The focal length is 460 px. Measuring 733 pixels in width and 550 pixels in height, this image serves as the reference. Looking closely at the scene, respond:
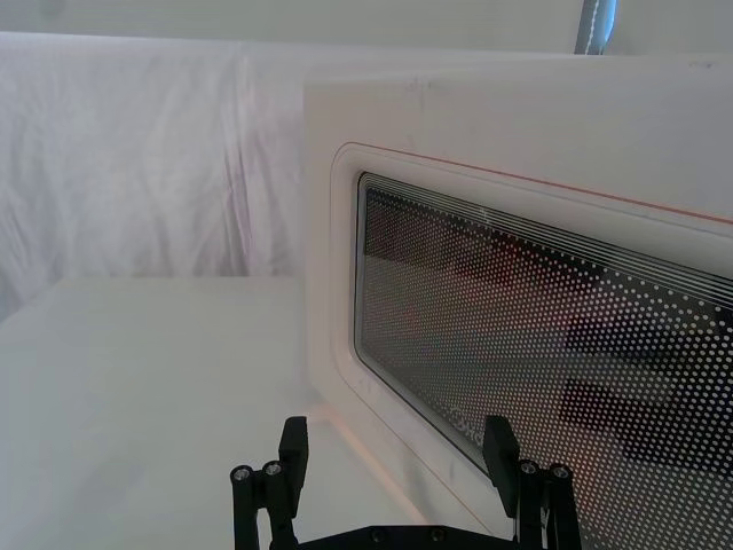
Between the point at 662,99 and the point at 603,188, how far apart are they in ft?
0.094

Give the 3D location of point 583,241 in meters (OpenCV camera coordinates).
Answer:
(0.074, -0.012, 0.156)

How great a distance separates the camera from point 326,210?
300 mm

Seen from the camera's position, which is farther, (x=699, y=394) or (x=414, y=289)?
(x=414, y=289)

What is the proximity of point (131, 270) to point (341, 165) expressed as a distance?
0.537 meters

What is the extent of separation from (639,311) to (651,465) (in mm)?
55

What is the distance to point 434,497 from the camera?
10.20 inches

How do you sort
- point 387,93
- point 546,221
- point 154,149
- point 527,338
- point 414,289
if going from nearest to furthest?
point 546,221 → point 527,338 → point 387,93 → point 414,289 → point 154,149

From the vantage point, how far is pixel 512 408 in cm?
20.4

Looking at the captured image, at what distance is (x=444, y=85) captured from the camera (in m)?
0.188

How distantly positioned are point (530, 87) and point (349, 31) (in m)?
0.786

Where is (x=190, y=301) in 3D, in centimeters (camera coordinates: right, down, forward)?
(-22.0, 3.2, 55.7)

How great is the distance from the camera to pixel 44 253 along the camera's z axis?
0.668 meters

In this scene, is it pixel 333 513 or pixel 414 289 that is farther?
pixel 333 513

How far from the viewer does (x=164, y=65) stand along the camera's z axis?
1.951ft

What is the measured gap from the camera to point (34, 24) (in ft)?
2.547

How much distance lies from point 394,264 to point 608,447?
0.137m

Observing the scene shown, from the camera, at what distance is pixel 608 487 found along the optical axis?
17.0cm

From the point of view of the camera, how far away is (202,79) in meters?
0.604

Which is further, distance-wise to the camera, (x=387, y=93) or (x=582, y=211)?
(x=387, y=93)

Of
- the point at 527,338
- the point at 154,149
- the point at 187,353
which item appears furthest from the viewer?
the point at 154,149

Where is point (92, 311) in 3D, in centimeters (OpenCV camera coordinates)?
(-32.4, 4.1, 52.6)

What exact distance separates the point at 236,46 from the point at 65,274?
0.421m
